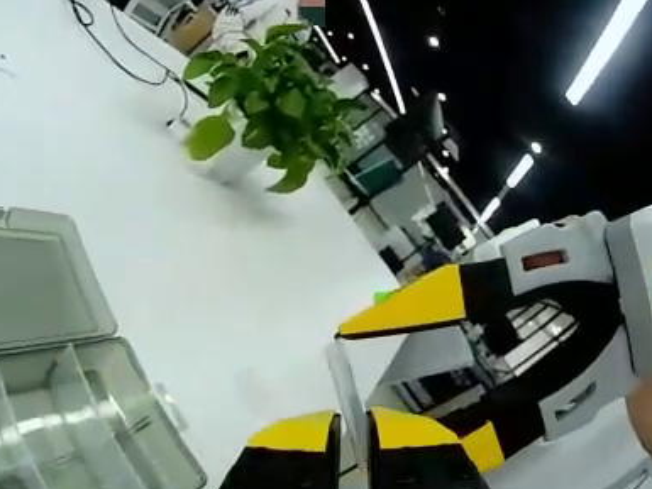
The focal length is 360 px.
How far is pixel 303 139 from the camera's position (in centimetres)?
59.0

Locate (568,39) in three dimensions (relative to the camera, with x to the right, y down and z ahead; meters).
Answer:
(2.076, -1.832, 2.203)

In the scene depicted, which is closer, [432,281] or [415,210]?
[432,281]

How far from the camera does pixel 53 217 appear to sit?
226mm

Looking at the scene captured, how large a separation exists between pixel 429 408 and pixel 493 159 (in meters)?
3.824

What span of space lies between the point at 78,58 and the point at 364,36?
5.681m

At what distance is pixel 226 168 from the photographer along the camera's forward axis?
63.1 centimetres

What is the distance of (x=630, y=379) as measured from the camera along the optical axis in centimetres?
10.9

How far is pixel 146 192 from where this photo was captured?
424mm

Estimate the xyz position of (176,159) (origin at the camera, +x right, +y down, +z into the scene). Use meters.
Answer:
(-0.255, -0.144, 0.558)

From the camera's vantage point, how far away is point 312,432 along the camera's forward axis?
0.297ft

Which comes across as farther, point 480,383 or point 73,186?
point 480,383

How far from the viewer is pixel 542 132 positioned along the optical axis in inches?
136.48

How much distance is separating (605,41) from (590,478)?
8.337 feet

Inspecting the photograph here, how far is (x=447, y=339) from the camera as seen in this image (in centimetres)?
123.2

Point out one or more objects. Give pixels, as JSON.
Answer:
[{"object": "clear divider", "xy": [342, 391]}]

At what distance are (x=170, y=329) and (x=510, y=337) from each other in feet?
11.139

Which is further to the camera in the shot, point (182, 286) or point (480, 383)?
point (480, 383)
